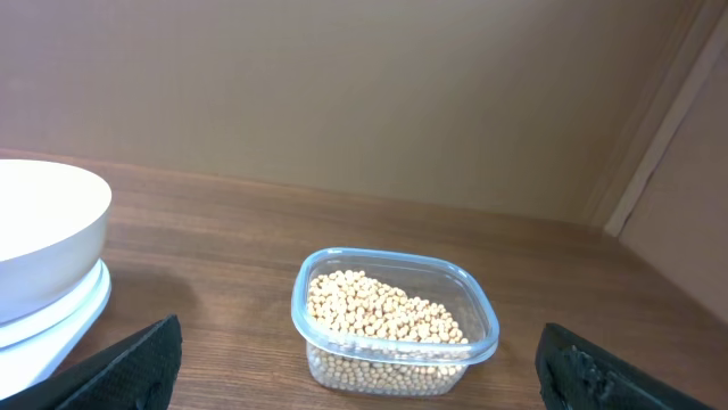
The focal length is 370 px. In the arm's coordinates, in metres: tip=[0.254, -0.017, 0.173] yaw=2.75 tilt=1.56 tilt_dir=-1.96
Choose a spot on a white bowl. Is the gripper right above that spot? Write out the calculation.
White bowl: at (54, 194)
Spot straight below the gripper: below the picture
Offset right in the picture ≈ -0.261 m
Offset up in the picture ≈ 0.223 m
Picture right, in the arm's axes = (cos(yaw), sin(yaw)) = (cos(2.75), sin(2.75)) = (-0.924, 0.382)
Picture up, in the arm's axes = (-sin(yaw), cos(yaw)) = (-0.382, -0.924)
Move = offset right × picture right + offset up × picture up = -0.261 × (-0.924, 0.382) + 0.223 × (-0.382, -0.924) = (0.156, -0.306) m
Goal = tip + move = (0.254, -0.017) + (0.156, -0.306) = (0.410, -0.323) m
Distance to move = √(0.156² + (-0.306)²) = 0.343 m
Lined up (within 0.02 m)? 0.343 ≥ 0.02, so no
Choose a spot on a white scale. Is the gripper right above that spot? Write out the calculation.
White scale: at (39, 336)
Spot straight below the gripper: below the picture
Offset right in the picture ≈ -0.203 m
Offset up in the picture ≈ 0.120 m
Picture right, in the arm's axes = (cos(yaw), sin(yaw)) = (cos(2.75), sin(2.75)) = (-0.924, 0.382)
Picture up, in the arm's axes = (-sin(yaw), cos(yaw)) = (-0.382, -0.924)
Move = offset right × picture right + offset up × picture up = -0.203 × (-0.924, 0.382) + 0.120 × (-0.382, -0.924) = (0.142, -0.188) m
Goal = tip + move = (0.254, -0.017) + (0.142, -0.188) = (0.396, -0.205) m
Distance to move = √(0.142² + (-0.188)²) = 0.236 m
Lined up (within 0.02 m)? 0.236 ≥ 0.02, so no
